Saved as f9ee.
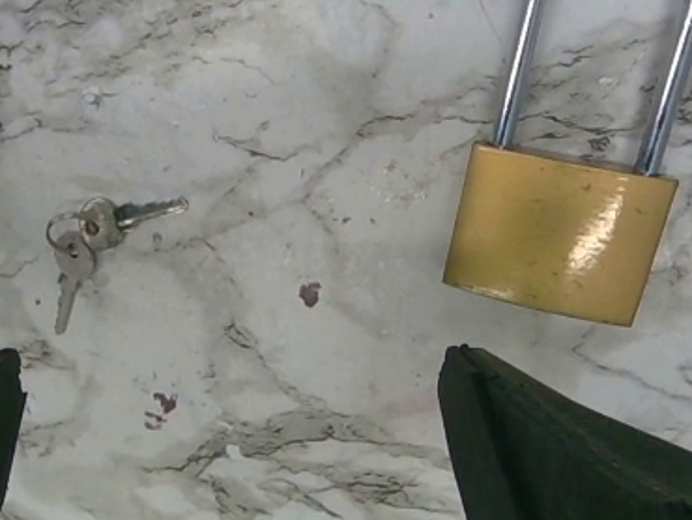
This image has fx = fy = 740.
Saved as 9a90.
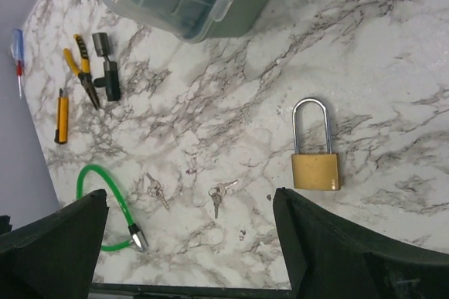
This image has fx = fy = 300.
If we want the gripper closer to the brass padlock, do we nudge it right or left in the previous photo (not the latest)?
Right.
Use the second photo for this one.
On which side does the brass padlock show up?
Right.
